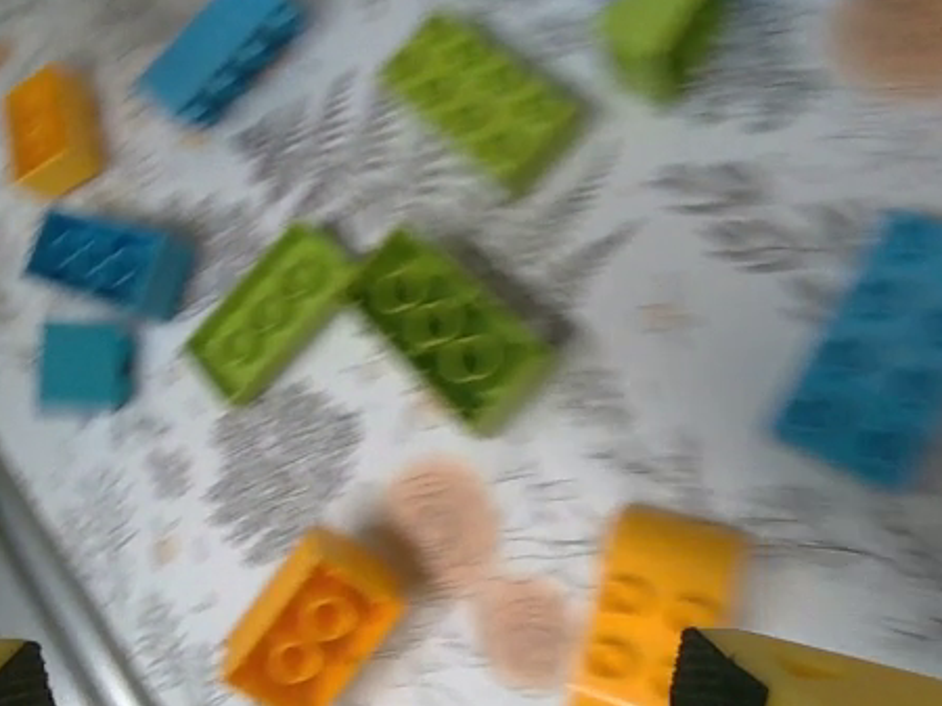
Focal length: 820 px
Is the blue brick seen at (132,267) narrow enough to fit in the gripper, which opens to 10 millimetres? Yes or no?
no
The blue brick seen at (132,267): which way does the blue lego seen at (915,329) have to move to get there, right or left?
left
i need to know: does the blue lego seen at (915,329) go farther from the camera or closer to the camera when it's moved to the blue brick seen at (132,267)?
farther
